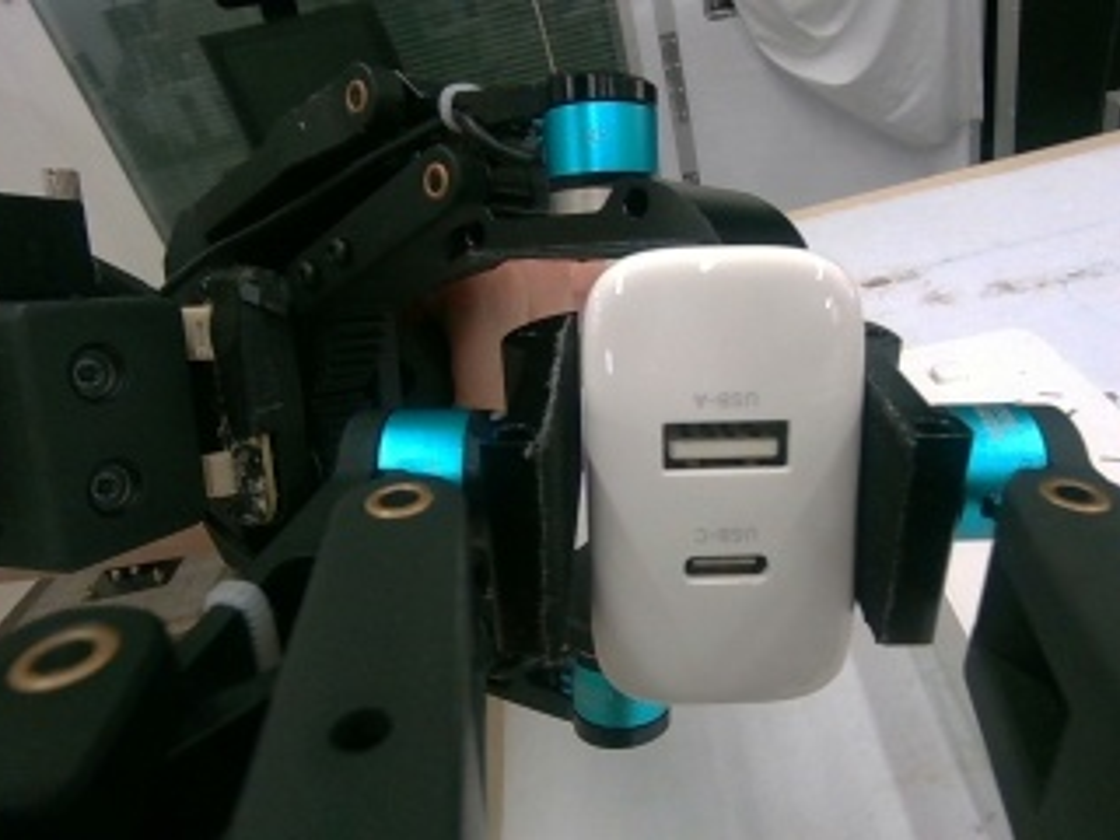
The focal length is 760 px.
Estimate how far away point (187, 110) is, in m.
2.06
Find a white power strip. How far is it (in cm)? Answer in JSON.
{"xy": [1002, 365], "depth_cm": 29.9}
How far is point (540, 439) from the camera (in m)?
0.09
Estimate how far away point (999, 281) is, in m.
0.43
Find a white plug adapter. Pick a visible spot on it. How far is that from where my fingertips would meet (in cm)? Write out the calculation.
Where the fingertips would meet: at (693, 462), depth ≈ 11.2 cm
White plug adapter: at (722, 327), depth ≈ 9.1 cm
Ahead = object depth − fingertip depth = 9.1 − 11.2 = -2.1 cm
Right of the fingertips ≈ 0.2 cm
Down from the fingertips ≈ -1.7 cm
Total distance = √(ahead² + right² + down²) = √((-2.1)² + 0.2² + (-1.7)²) = 2.7 cm
